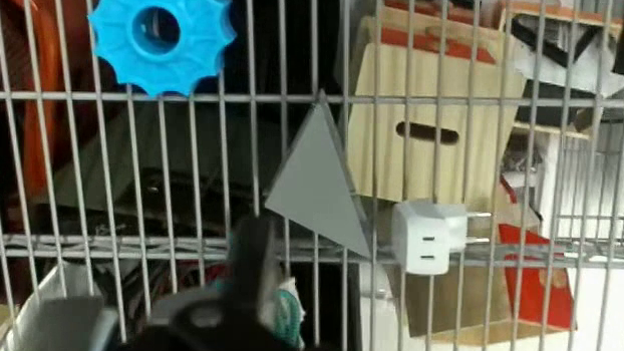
Q1. What's the range from the camera to pixel (x=41, y=5) (centimetres)?
A1. 57.6 cm.

Q2. Estimate how far from the lens pixel (x=93, y=309) is. (in centimetres)
A2. 11.7 cm.

Q3. What's the distance to pixel (x=46, y=22) from the camera position (centimetres)?
A3. 57.7 cm.

Q4. Does pixel (x=481, y=188) appear deeper in the image than pixel (x=454, y=242)?
A4. Yes.

Q5. Give me the direct distance from pixel (x=93, y=309) to pixel (x=461, y=208). (in centimetres)
A5. 38.2 cm.

Q6. camera to pixel (x=249, y=343) distance pls
(in centimetres)
A6. 11.1 cm.

